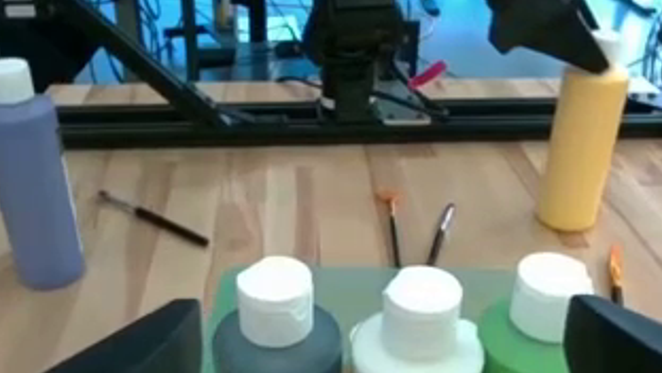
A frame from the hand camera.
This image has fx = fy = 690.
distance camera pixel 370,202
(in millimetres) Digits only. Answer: 617
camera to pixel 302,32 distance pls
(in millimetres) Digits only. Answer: 730
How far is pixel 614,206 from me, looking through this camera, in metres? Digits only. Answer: 0.615
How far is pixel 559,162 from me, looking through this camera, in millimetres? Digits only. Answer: 556
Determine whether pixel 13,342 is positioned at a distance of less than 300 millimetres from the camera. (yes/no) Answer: no
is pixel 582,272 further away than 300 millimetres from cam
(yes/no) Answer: no
